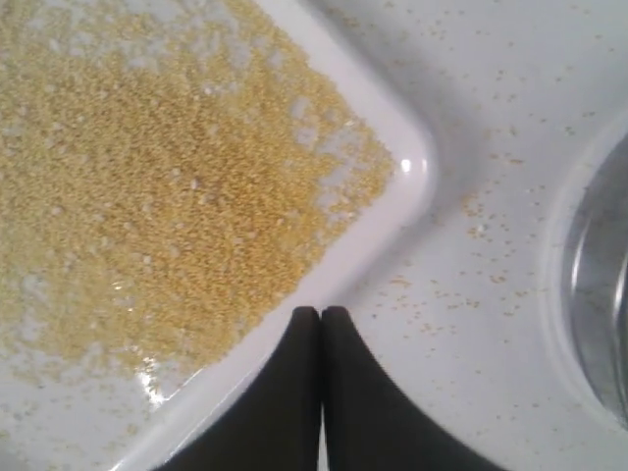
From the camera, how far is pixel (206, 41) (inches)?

7.9in

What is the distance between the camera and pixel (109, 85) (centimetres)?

20.0cm

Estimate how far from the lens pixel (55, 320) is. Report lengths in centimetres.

21.8cm

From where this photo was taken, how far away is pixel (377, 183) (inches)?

8.6in

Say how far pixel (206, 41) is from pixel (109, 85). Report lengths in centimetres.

4.4cm

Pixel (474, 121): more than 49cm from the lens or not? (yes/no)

No

